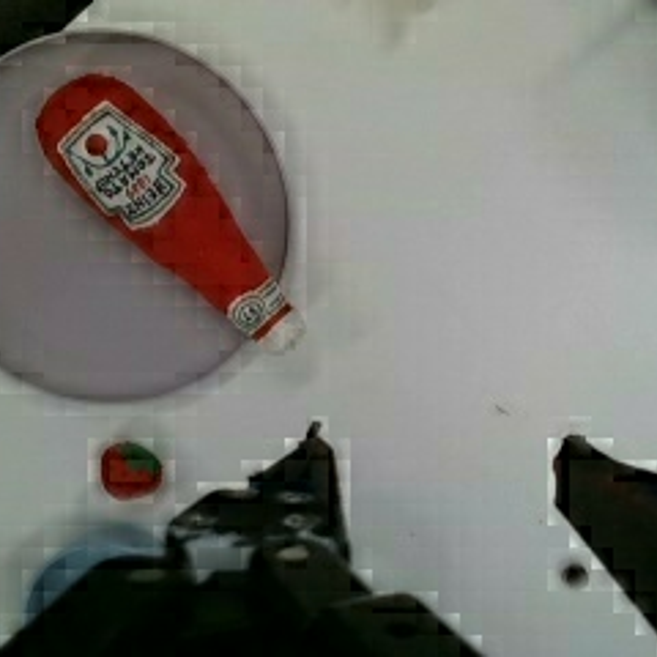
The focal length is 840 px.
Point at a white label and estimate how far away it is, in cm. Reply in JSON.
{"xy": [160, 198], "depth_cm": 52.8}
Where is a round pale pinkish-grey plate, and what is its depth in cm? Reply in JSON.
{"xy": [6, 299], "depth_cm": 58.4}
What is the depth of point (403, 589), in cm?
58.6
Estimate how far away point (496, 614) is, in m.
0.58
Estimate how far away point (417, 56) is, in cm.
58.4
